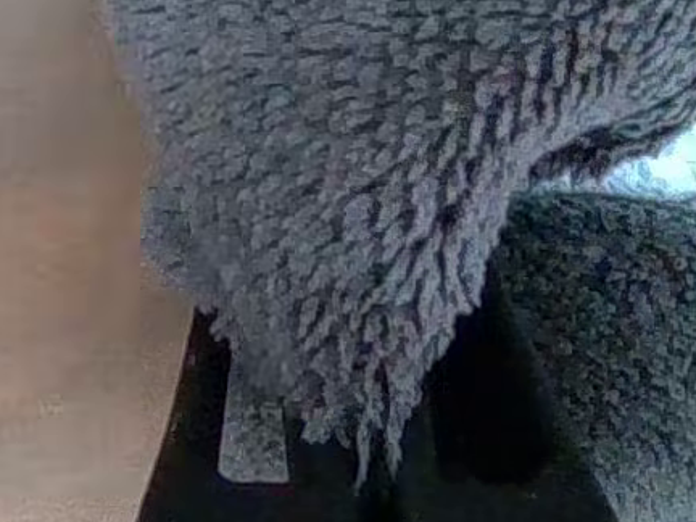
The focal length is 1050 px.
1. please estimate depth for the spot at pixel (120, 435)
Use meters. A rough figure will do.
Around 0.16 m.
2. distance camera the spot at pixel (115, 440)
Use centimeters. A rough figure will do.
Around 16 cm.
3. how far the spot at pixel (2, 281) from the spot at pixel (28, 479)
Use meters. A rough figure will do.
Around 0.03 m.
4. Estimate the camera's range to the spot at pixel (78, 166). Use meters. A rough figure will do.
Around 0.16 m.
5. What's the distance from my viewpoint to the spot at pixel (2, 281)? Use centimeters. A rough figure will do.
Around 15 cm.
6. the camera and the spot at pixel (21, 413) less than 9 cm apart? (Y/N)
N.
